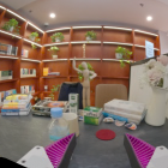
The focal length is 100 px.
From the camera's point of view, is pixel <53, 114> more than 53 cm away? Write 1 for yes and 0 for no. 0
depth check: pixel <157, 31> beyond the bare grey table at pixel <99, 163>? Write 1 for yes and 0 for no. 1
